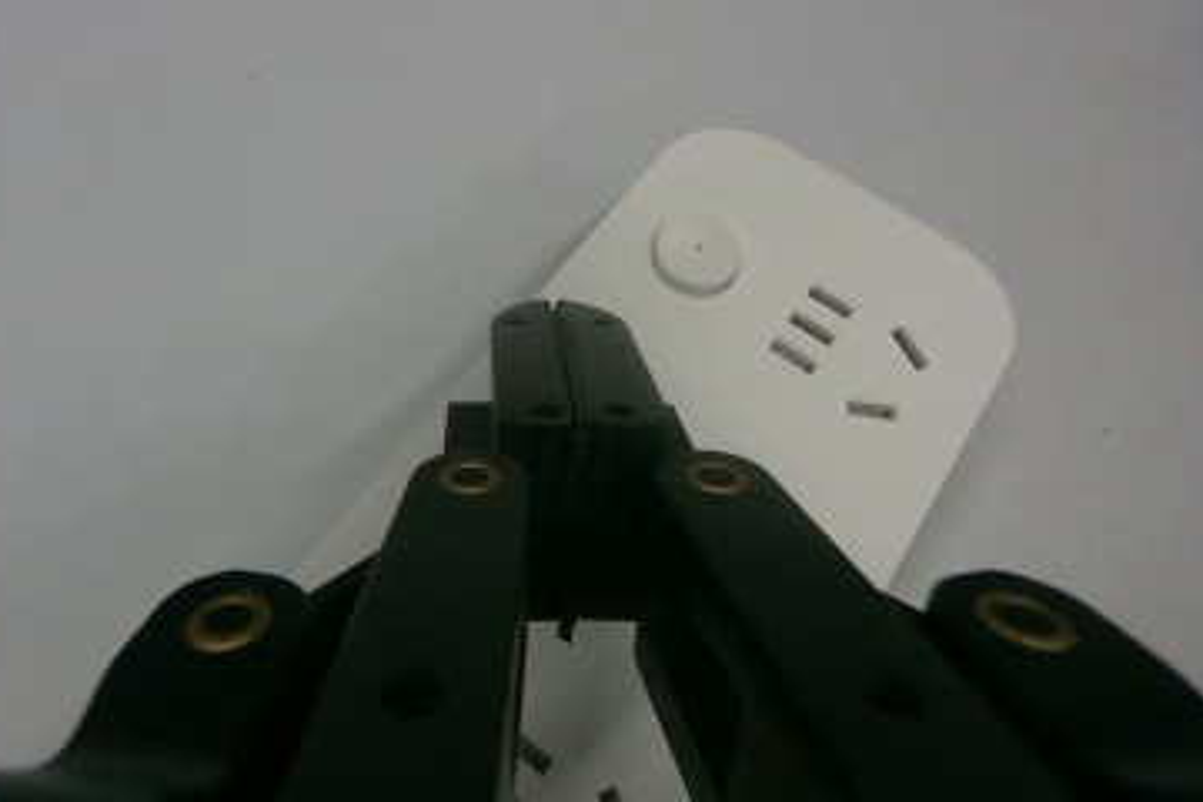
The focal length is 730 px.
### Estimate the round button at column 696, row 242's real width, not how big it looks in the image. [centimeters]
1.4 centimeters.

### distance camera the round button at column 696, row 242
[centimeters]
12.0 centimeters.

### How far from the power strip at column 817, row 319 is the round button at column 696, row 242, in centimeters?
2.3 centimeters.

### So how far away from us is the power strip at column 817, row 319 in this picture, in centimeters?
11.7 centimeters.

